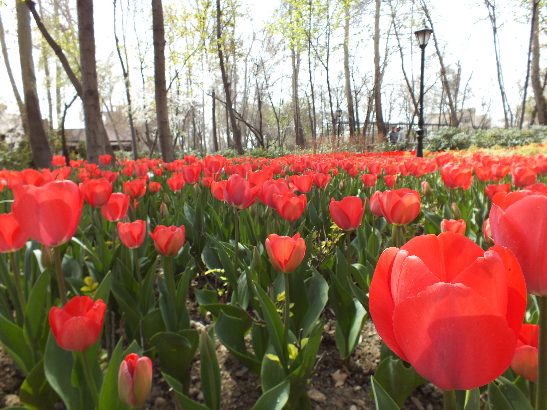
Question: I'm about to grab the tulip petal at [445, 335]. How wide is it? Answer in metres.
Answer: I'd estimate 0.052 m.

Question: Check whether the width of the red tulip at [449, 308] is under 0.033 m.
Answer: No.

